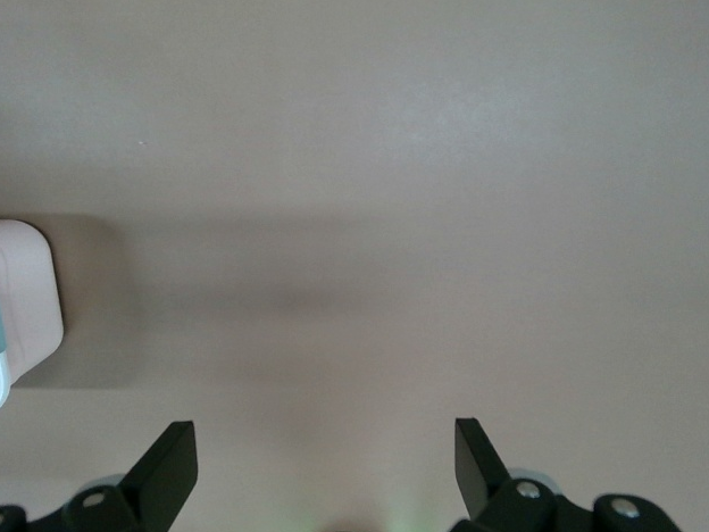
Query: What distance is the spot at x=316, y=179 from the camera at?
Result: about 21.8 in
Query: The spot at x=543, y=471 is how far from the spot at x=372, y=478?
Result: about 10.0 in
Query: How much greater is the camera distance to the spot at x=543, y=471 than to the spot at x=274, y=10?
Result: about 5.1 in
